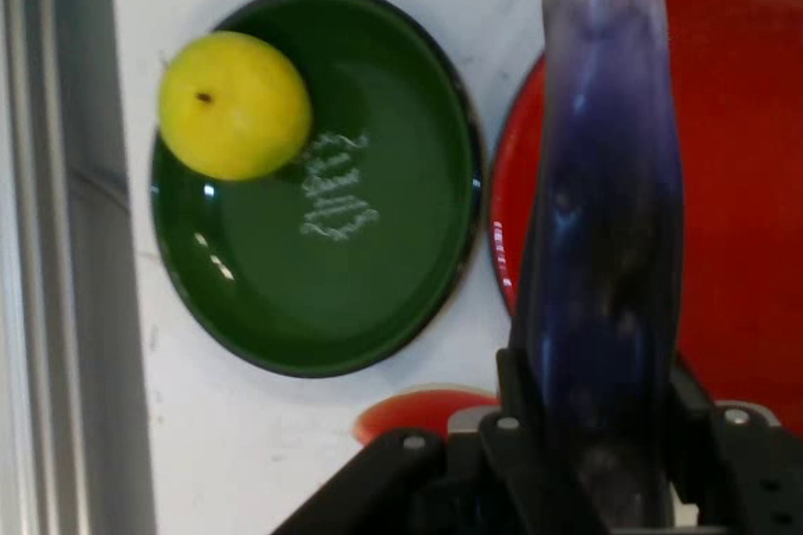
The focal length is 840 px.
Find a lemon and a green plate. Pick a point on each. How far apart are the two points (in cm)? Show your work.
Lemon: at (235, 104), depth ≈ 45.2 cm
Green plate: at (368, 291), depth ≈ 49.5 cm
Offset across the image ≈ 12.3 cm
Depth offset = 49.5 − 45.2 = 4.3 cm
Total distance = √(offset across the image² + depth offset²) = √(12.3² + 4.3²) = 13.0 cm
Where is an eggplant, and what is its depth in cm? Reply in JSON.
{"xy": [603, 248], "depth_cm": 15.2}
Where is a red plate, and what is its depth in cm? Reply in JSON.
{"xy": [782, 196], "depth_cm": 40.3}
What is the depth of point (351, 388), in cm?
50.9
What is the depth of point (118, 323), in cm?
77.5
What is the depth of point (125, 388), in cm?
77.1
